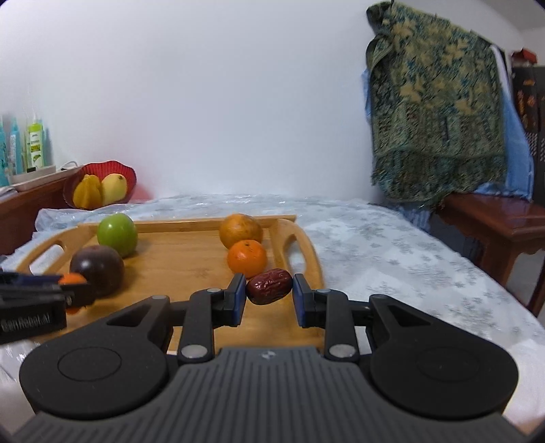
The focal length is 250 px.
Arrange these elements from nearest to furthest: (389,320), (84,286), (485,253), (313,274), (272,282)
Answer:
(389,320) → (272,282) → (84,286) → (313,274) → (485,253)

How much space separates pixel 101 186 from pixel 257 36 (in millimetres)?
602

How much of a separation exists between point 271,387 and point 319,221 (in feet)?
1.393

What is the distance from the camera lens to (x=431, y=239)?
39.7 cm

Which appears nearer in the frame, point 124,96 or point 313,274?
point 313,274

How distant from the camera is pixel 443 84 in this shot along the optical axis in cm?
58.4

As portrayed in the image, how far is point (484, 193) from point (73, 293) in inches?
38.08

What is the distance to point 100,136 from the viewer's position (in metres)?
0.667

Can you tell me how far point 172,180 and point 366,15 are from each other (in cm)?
84.0

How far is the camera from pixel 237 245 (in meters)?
0.264

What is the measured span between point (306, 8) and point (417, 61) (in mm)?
376

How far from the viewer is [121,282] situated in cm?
23.4

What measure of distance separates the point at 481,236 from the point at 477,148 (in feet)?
1.196

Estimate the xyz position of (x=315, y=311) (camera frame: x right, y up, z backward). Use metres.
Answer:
(0.018, -0.038, -0.095)

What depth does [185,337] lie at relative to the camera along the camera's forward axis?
6.3 centimetres

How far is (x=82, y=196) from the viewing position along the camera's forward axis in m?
0.492

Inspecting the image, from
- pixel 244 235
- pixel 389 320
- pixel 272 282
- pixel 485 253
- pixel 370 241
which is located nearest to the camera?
pixel 389 320

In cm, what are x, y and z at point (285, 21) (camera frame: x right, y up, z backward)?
(4.7, 59.3, -60.0)

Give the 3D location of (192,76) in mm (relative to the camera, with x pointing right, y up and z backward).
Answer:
(-227, 414, -641)

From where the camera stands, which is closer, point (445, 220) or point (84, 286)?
point (84, 286)

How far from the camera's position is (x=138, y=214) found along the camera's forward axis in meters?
0.497

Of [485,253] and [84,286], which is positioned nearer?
[84,286]

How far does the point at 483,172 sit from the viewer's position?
0.611m
